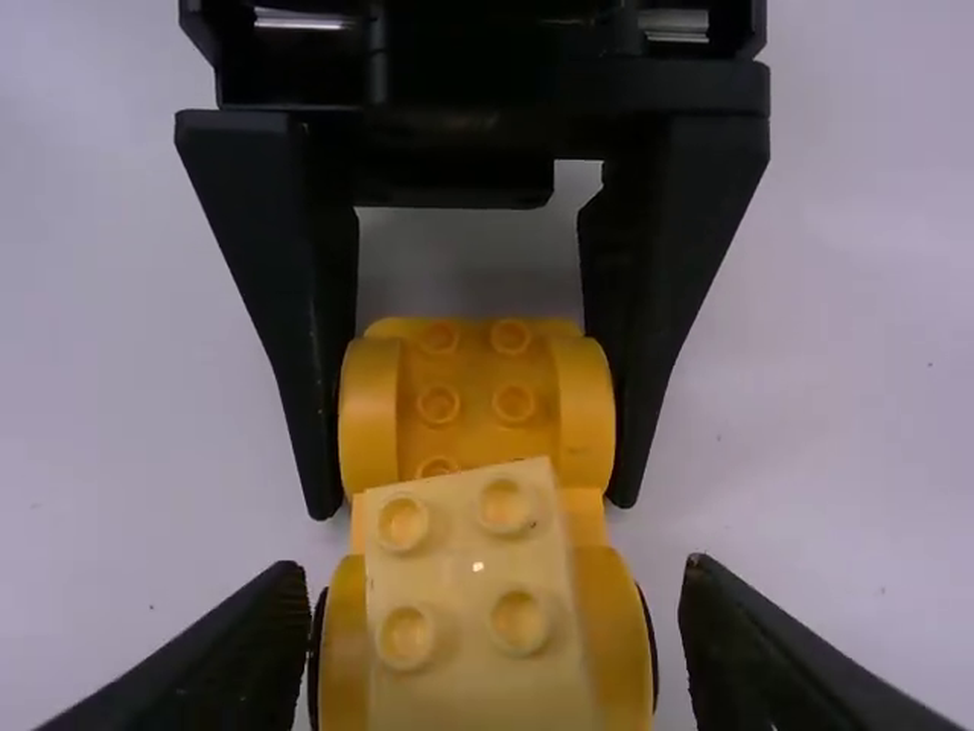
Q1. Where is the yellow block at (442, 396) vertically relative to where my hand is pointing, in the wrist camera image, in m?
A1. 0.014 up

Q2. How much more must the gripper move forward for its fingers to be level with the yellow block at (442, 396), in m?
A2. 0.040

Q3. teleop check: sideways distance from claw to the yellow block at (442, 396), in m?
A3. 0.011 to the left

